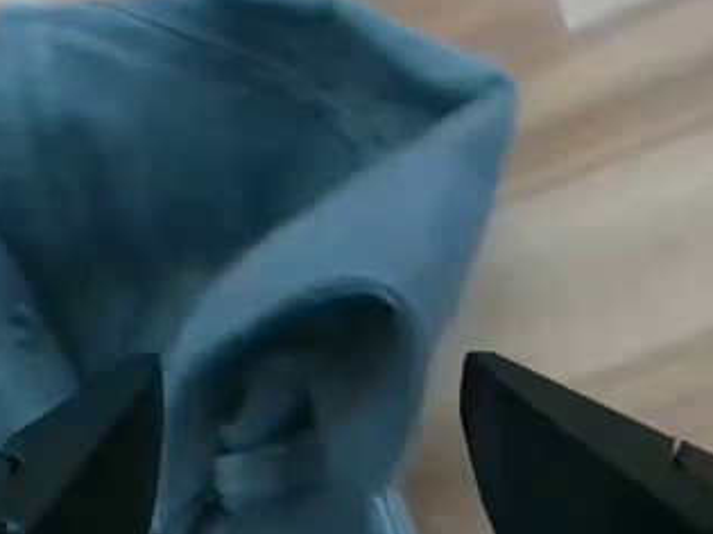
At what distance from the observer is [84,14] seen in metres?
0.142

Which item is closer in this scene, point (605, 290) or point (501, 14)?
point (501, 14)

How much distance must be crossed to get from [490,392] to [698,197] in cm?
10.3

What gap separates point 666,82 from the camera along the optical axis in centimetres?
16.6

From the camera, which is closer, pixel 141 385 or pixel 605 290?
pixel 141 385

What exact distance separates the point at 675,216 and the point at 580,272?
24mm

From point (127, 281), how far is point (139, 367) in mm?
76

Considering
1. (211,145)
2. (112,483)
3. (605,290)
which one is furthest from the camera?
(605,290)

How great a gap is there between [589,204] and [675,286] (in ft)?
0.098

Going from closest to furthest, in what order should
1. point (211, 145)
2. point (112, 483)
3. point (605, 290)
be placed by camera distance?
point (112, 483) < point (211, 145) < point (605, 290)

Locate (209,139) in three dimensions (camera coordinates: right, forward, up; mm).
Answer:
(-32, 154, 27)

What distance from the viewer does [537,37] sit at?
0.532 feet

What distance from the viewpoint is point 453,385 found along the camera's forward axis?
0.645 feet

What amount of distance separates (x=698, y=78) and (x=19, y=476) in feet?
0.514

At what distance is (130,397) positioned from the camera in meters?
0.085

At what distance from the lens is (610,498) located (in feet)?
0.245

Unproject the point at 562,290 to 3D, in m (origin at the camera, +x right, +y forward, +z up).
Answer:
(0.049, 0.186, -0.006)

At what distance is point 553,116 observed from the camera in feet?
0.554

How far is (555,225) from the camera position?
179 mm

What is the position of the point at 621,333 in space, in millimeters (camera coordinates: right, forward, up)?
(64, 190, -16)

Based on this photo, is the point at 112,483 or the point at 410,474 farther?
the point at 410,474

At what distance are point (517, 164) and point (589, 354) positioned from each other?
53 mm

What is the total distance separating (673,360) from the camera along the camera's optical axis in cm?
19.3
